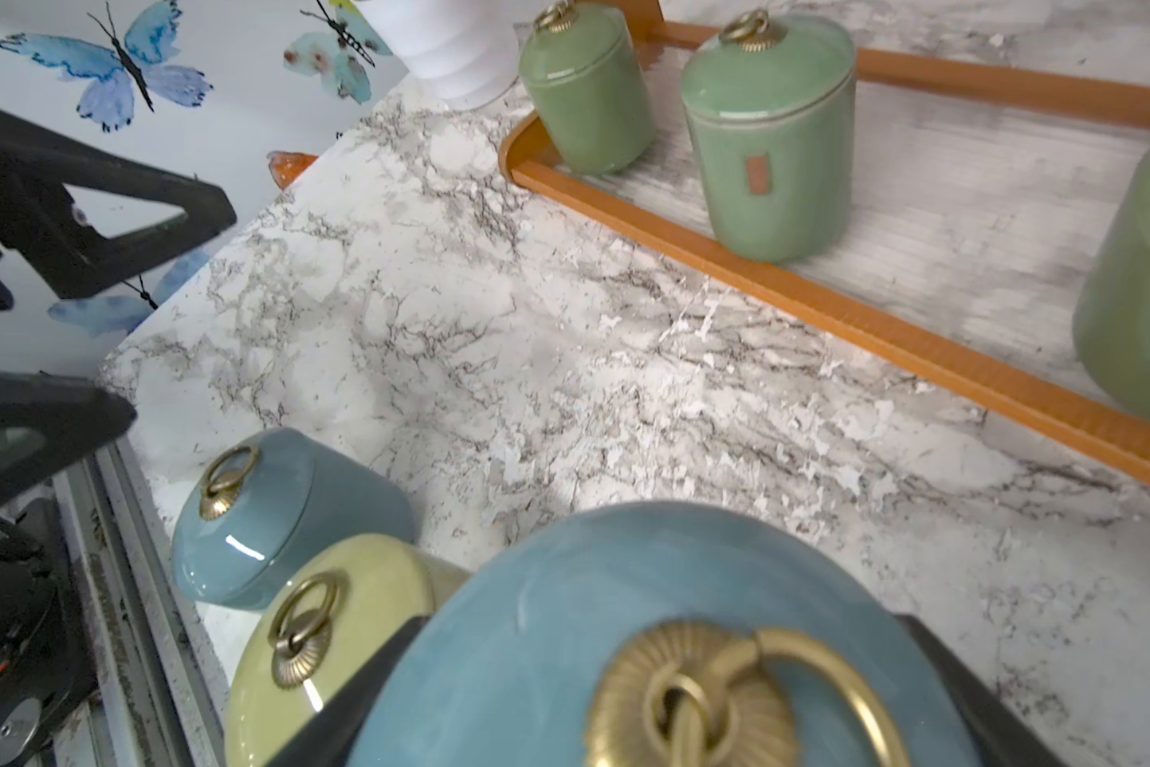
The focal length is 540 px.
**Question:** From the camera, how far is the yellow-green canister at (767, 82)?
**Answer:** Approx. 0.224 m

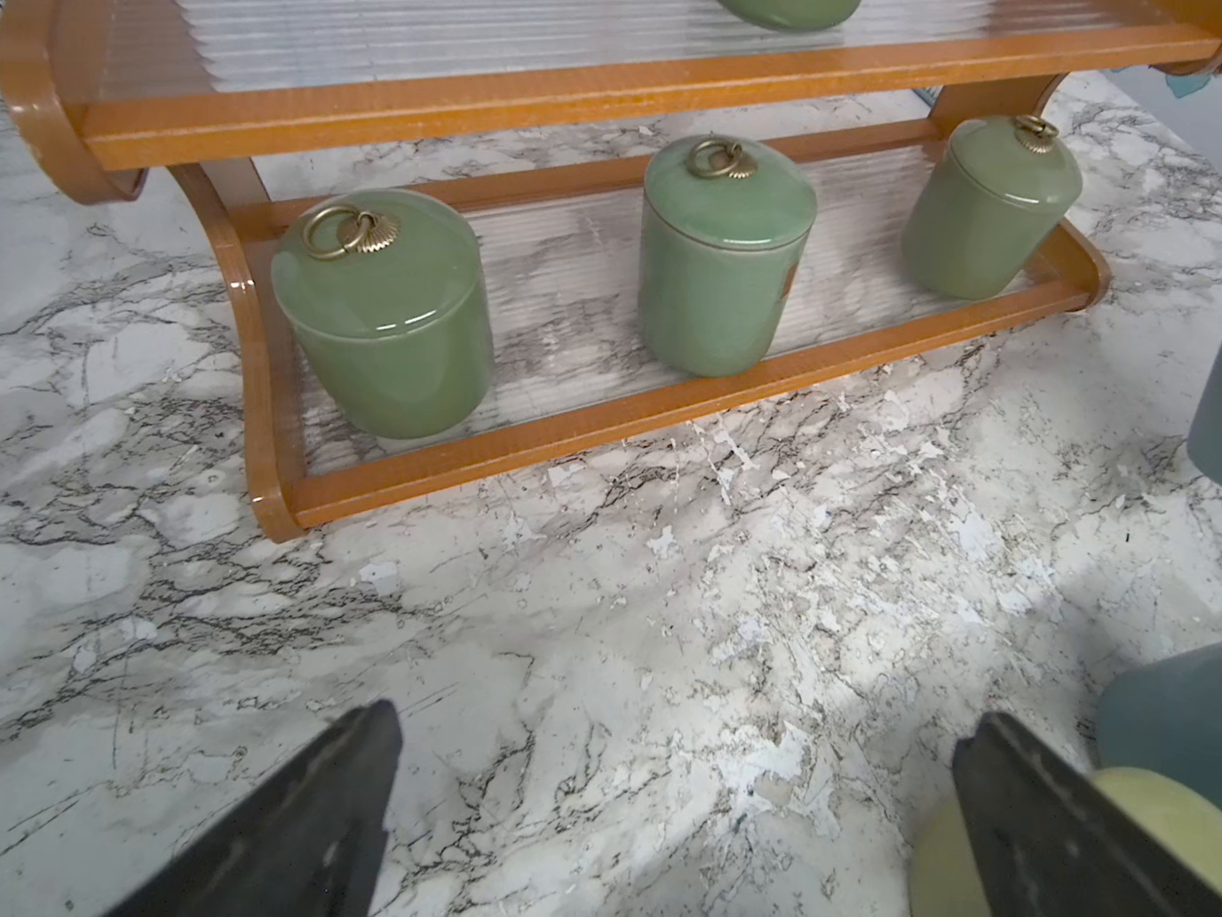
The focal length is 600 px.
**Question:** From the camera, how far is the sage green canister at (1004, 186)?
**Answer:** Approx. 0.316 m

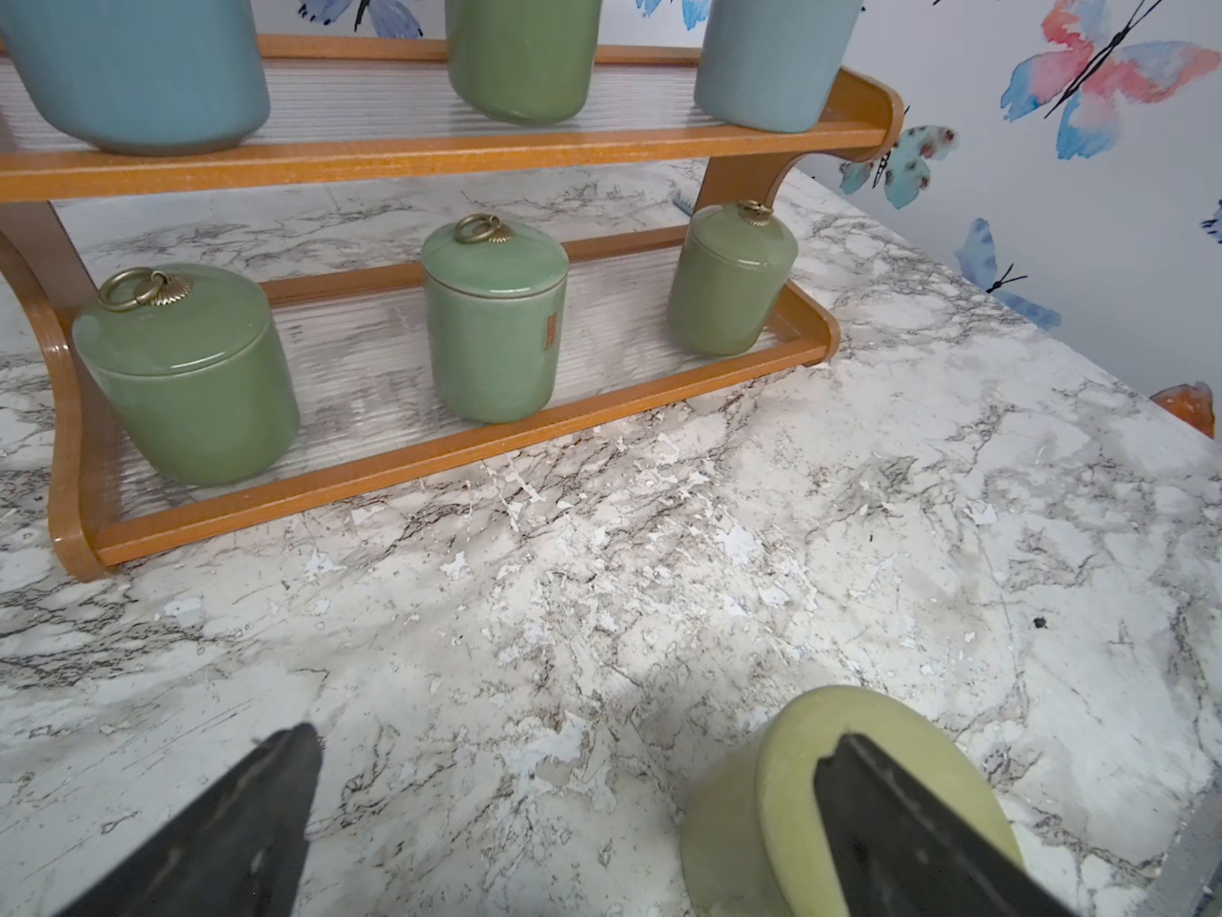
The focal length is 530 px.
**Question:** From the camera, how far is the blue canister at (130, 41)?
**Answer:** Approx. 0.166 m

